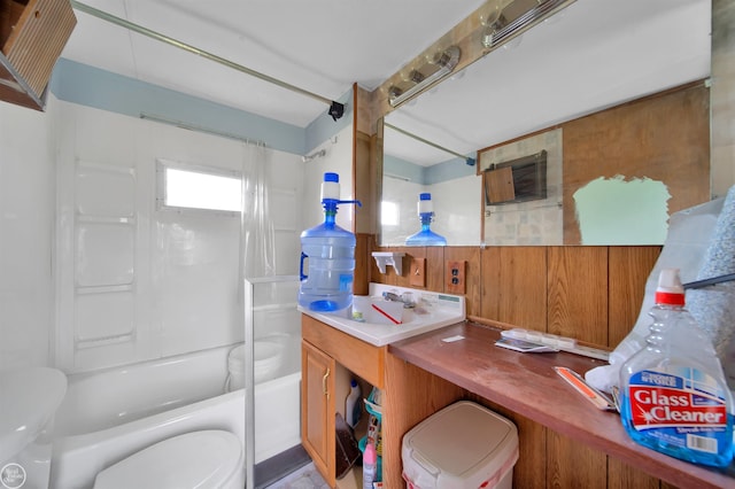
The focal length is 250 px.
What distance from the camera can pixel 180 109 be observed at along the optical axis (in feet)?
5.70

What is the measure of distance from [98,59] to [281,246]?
1.55 m

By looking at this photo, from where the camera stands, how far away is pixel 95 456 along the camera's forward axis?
3.19ft

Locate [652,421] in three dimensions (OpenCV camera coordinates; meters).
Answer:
(0.47, 0.29, 0.41)

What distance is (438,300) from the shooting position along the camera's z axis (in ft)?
3.89

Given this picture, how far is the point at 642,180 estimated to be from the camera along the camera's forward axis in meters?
0.69

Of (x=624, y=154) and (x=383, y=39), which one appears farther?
(x=383, y=39)

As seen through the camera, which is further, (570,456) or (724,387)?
(570,456)

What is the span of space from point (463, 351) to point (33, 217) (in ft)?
6.51

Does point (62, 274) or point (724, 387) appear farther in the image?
point (62, 274)

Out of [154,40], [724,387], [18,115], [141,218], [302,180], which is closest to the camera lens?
[724,387]

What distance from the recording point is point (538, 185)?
2.93 ft

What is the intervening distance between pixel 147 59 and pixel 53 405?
5.68 feet

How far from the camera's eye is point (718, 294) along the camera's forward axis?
1.49ft

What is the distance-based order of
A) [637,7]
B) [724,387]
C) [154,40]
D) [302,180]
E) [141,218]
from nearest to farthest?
[724,387] → [637,7] → [154,40] → [141,218] → [302,180]

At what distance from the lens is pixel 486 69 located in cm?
105

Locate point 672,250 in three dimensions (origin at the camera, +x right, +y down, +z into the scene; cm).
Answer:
(72, 1, 58)

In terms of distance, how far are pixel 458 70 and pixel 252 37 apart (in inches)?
40.3

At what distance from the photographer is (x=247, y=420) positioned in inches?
49.2

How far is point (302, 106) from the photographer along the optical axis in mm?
1859

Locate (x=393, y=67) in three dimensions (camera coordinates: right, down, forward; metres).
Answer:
(0.15, -1.00, 1.39)

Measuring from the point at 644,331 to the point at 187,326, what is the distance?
2312 millimetres

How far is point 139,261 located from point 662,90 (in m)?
2.56
